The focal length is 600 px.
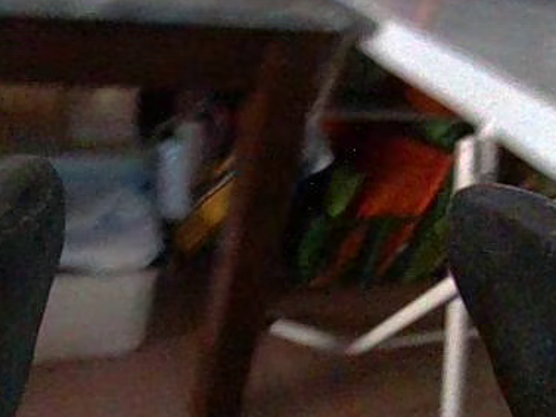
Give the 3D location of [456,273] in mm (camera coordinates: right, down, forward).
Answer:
(30, 11, 104)

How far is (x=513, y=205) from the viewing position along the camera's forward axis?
0.09 m

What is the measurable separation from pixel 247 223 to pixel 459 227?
0.63 m

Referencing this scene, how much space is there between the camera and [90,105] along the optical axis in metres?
1.06

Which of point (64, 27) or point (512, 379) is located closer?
point (512, 379)

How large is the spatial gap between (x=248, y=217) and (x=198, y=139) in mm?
418

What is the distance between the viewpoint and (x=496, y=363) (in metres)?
0.09

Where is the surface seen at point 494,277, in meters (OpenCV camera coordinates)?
(0.032, 0.010, 0.092)

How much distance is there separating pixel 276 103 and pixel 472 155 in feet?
1.06

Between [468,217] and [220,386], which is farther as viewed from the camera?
[220,386]

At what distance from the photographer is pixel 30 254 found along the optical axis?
8.1cm

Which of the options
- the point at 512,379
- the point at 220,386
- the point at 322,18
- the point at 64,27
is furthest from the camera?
the point at 220,386

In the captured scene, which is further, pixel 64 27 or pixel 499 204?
pixel 64 27

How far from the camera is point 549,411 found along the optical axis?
0.263 feet

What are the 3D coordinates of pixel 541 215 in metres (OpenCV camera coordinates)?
(0.036, 0.001, 0.087)

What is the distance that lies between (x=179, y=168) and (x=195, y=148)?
0.06 metres

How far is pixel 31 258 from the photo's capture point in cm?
8.2

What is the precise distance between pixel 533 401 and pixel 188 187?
40.36 inches

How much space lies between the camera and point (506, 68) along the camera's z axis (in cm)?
51.9

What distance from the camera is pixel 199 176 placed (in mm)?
1101

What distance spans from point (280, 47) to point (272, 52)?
0.01 meters

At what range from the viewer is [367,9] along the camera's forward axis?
0.66 meters

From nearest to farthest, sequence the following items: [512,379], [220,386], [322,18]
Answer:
[512,379] → [322,18] → [220,386]
